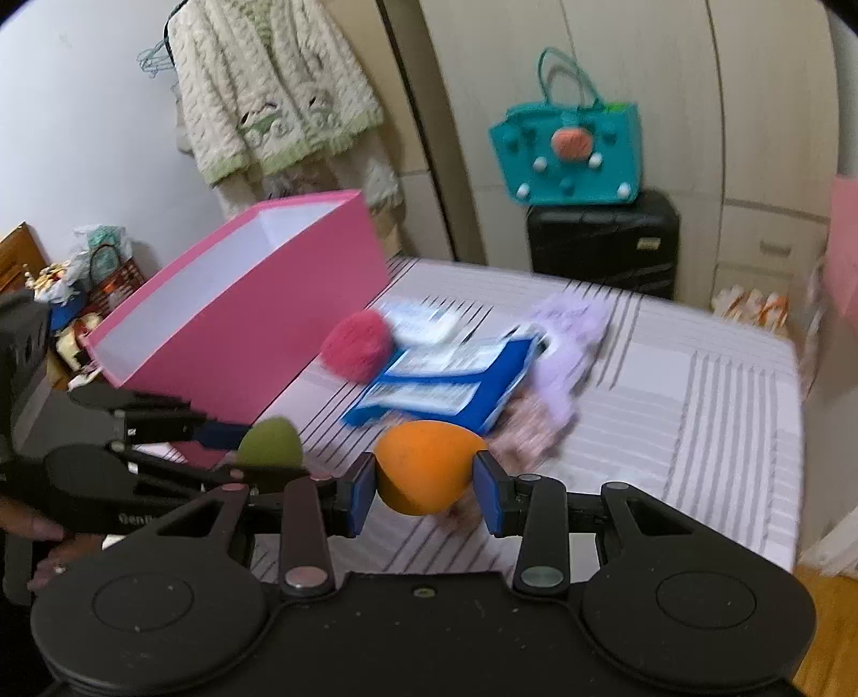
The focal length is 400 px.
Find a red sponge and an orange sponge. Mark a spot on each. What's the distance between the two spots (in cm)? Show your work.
Red sponge: pixel (355, 351), depth ≈ 29.8 cm
Orange sponge: pixel (424, 458), depth ≈ 14.9 cm
Gap in the image plane ≈ 6.9 cm
Depth gap = 29.8 - 14.9 = 14.9 cm
Distance = sqrt(gap in the image plane^2 + depth gap^2) = sqrt(6.9^2 + 14.9^2) = 16.4 cm
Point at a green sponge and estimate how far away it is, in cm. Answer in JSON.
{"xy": [272, 441], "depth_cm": 21.0}
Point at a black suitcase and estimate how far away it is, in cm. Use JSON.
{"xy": [627, 247], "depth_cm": 71.8}
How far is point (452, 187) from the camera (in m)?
1.091
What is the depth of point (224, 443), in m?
0.217
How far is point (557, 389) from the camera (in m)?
0.224
